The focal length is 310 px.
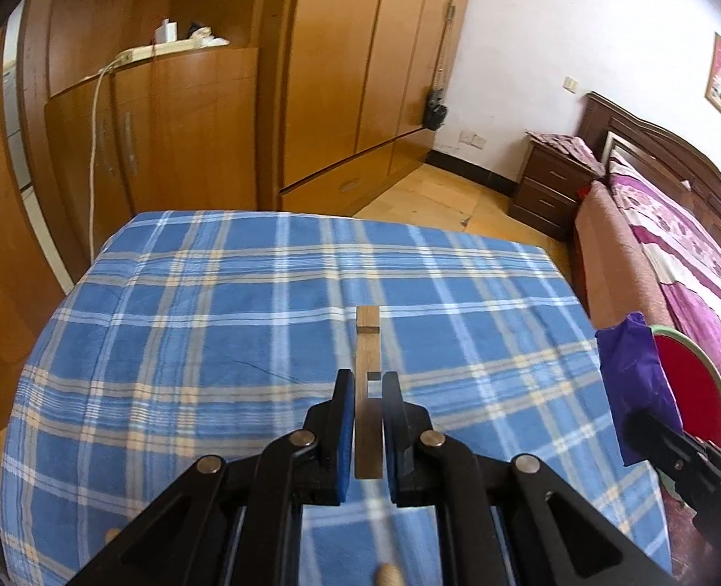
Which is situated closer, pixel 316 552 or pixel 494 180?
pixel 316 552

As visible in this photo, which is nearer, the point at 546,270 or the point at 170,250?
the point at 170,250

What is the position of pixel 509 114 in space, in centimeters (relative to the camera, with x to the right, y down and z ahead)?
(96.9, -119.0, 160.3)

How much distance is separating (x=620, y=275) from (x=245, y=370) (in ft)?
3.763

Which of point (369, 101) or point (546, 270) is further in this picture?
point (369, 101)

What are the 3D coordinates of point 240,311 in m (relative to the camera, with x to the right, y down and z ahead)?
(-0.097, 0.015, 0.237)

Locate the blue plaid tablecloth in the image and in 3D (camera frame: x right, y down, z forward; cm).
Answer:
(200, 330), at (-12.6, 2.9, 21.8)

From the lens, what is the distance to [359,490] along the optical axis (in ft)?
0.506

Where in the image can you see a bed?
(675,270)

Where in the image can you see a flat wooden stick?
[366, 355]

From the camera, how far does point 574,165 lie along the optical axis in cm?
131.3

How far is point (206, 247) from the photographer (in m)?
0.286

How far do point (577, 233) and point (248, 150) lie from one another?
5.293ft

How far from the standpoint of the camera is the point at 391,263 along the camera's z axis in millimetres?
308

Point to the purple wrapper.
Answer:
[635, 385]

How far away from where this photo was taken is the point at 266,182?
2.570 feet

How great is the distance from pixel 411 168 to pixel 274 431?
6.392 feet

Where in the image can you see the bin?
(695,385)

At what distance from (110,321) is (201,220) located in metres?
0.164

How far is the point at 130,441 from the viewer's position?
5.62 inches

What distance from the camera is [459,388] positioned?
0.214 metres

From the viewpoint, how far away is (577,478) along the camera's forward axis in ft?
0.525
